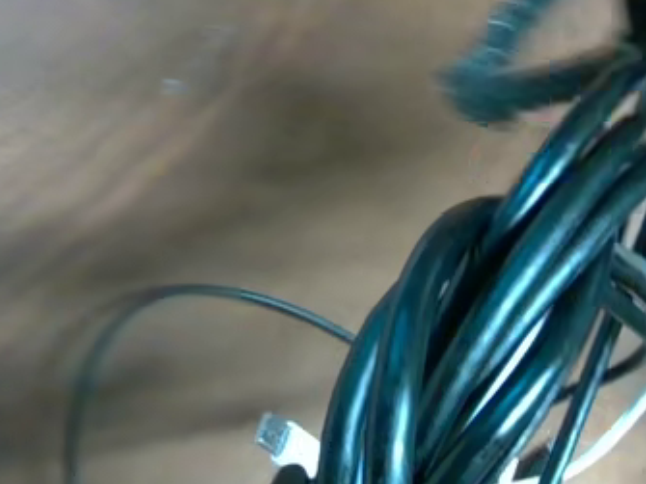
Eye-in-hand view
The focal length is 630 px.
Need the farther of the point at x=269, y=442 and the point at x=201, y=151 from the camera.
(A) the point at x=269, y=442
(B) the point at x=201, y=151
B
The point at x=110, y=68 or the point at x=556, y=95, which one's closer?
(A) the point at x=556, y=95
(B) the point at x=110, y=68
A
How far away does the point at x=550, y=344 sit from the point where this was shot?
(A) 13.9cm
(B) 8.9cm
(C) 3.7cm
(D) 5.7cm
B
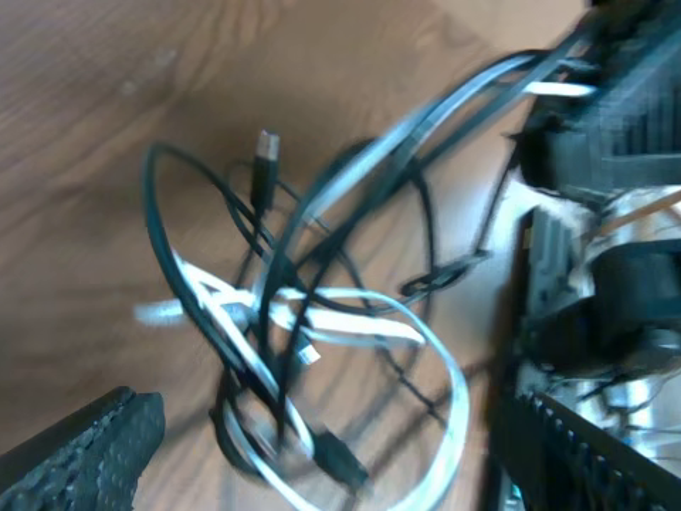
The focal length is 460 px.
Need the farther of the point at x=578, y=77 and the point at x=311, y=169 from the camera.
(A) the point at x=311, y=169
(B) the point at x=578, y=77
A
The point at x=501, y=22 or the point at x=414, y=418, which one's closer?
(A) the point at x=501, y=22
(B) the point at x=414, y=418
B
How far away does the point at x=464, y=457 sit from the point where this was shot?
(A) 37.1cm
(B) 53.1cm
A
